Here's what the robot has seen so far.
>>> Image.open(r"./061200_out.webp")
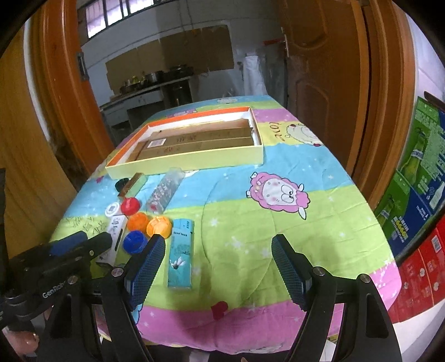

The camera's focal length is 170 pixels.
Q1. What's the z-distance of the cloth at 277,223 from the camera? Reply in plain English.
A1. Approximately 7.1 in.

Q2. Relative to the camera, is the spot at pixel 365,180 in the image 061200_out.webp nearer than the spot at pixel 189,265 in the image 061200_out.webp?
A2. no

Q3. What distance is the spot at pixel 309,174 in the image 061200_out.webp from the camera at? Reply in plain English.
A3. Somewhere near 9.1 in.

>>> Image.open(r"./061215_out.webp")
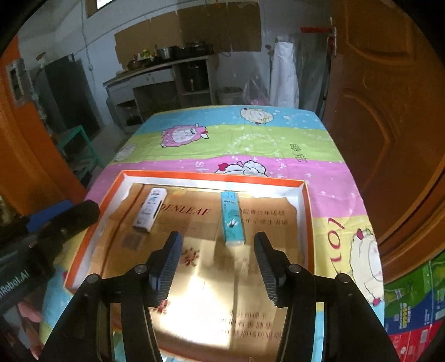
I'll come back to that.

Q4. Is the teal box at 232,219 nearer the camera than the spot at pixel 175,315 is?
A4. no

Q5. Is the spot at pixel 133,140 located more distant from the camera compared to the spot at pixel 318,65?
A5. no

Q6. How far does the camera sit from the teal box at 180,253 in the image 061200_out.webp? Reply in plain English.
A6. That's 6.2 in.

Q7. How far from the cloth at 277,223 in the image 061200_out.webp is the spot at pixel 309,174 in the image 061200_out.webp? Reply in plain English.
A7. Just about 4.1 in.

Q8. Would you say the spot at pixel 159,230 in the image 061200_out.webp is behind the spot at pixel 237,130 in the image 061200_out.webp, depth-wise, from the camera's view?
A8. no

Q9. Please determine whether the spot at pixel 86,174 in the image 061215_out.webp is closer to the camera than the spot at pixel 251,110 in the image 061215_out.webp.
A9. no

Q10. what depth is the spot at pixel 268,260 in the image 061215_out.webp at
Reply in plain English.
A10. It's 3.3 in away.

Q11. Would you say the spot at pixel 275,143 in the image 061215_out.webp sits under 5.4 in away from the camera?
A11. no

